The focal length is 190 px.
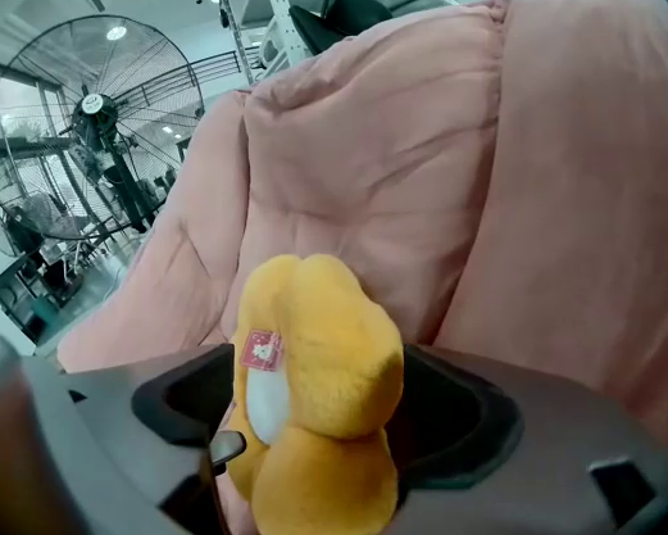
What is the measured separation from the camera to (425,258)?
146mm

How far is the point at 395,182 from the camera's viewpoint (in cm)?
15.4

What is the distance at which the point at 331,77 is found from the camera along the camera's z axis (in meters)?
0.142

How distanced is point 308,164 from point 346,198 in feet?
0.203

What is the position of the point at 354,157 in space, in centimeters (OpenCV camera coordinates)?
(2.1, -10.3, 16.4)

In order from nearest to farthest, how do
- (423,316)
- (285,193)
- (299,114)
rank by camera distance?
(423,316)
(299,114)
(285,193)

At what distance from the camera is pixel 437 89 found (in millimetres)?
104

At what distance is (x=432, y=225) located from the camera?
142 millimetres

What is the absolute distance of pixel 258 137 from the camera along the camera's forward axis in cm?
23.4

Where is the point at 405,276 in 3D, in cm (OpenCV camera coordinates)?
(5.9, 0.8, 15.6)

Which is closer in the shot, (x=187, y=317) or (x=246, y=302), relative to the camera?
(x=246, y=302)

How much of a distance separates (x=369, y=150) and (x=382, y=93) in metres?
0.052

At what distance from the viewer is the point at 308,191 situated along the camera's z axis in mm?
221

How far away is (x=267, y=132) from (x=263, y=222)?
0.135m

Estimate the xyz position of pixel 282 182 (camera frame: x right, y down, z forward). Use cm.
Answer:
(-6.9, -11.4, 24.0)

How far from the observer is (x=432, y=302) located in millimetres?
139

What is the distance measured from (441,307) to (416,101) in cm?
15.9

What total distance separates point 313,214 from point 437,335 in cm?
18.9

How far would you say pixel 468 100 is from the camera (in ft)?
0.322

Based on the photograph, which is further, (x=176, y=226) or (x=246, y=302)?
(x=176, y=226)

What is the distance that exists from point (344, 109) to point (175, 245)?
349 mm

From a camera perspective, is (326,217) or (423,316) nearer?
(423,316)

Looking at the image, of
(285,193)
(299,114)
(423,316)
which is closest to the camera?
(423,316)
